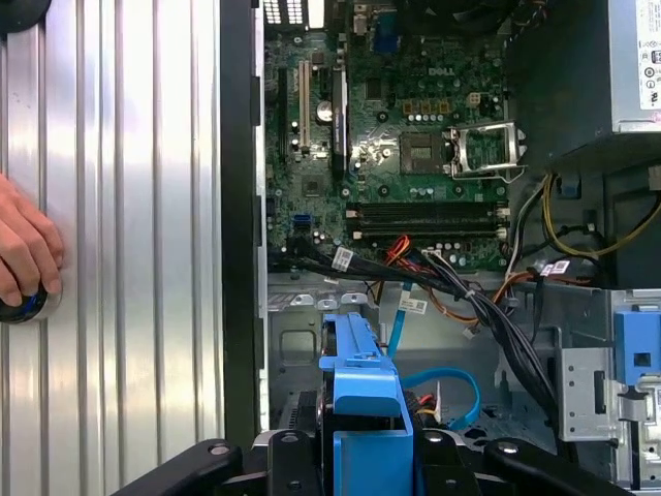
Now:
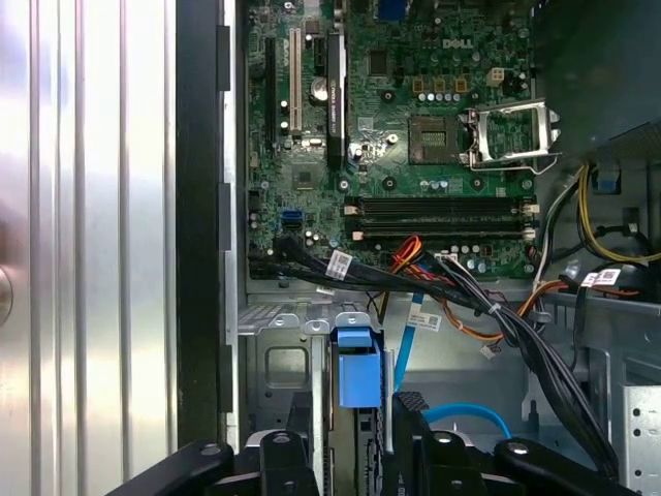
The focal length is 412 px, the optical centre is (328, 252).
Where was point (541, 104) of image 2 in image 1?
[511, 124]
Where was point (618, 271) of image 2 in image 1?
[567, 262]
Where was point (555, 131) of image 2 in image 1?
[522, 147]
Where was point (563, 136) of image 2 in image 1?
[529, 151]
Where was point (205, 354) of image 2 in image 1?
[244, 325]
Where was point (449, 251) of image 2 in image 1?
[434, 248]
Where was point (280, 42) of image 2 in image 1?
[290, 71]
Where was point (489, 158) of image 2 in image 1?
[468, 169]
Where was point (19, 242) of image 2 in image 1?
[67, 242]
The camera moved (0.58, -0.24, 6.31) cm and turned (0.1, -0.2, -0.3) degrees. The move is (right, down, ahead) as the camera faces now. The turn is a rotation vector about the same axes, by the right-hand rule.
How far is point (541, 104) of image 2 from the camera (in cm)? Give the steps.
In image 1: (511, 124)
Lens distortion: small
Corrected for the turn = (511, 124) rotated by (-0.1, 0.2, 0.3) degrees = (513, 126)
Parallax in x = 513 − 541 = -28 px
Pixels from centre = 513 − 328 = 185 px
Depth = (focal length × move right − pixels from centre × move ahead) ÷ parallax = (412 × 0.58 − 185 × 6.31) ÷ (-28) = (238.96 − 1167.35) ÷ (-28) = -928.39 ÷ (-28) = 33.2 cm
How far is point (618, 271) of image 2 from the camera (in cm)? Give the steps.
In image 1: (567, 262)
Lens distortion: small
Corrected for the turn = (567, 262) rotated by (-0.1, 0.2, 0.3) degrees = (569, 264)
Parallax in x = 569 − 618 = -49 px
Pixels from centre = 569 − 328 = 241 px
Depth = (focal length × move right − pixels from centre × move ahead) ÷ parallax = (412 × 0.58 − 241 × 6.31) ÷ (-49) = (238.96 − 1520.71) ÷ (-49) = -1281.75 ÷ (-49) = 26.2 cm
